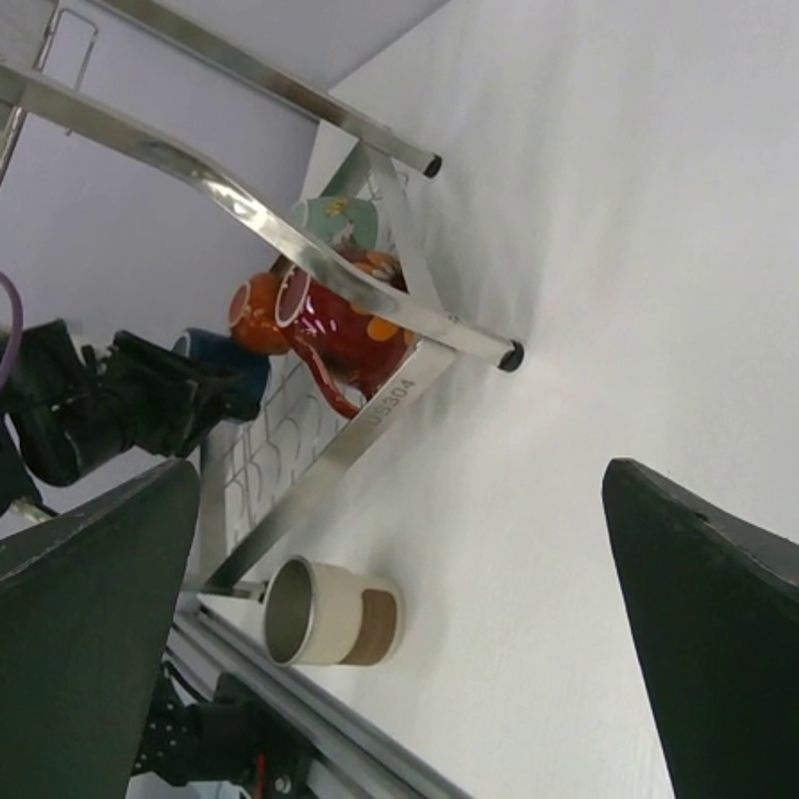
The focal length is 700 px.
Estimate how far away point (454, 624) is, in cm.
48.4
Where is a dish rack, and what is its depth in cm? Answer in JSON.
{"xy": [267, 476], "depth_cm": 69.6}
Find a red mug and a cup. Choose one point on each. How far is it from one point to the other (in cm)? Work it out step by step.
Red mug: at (351, 347), depth ≈ 52.1 cm
Cup: at (331, 615), depth ≈ 48.3 cm
Offset across the image ≈ 18.7 cm
Depth offset = 52.1 − 48.3 = 3.8 cm
Total distance = √(offset across the image² + depth offset²) = √(18.7² + 3.8²) = 19.1 cm
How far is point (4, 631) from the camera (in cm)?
7.8
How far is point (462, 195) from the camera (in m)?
0.634
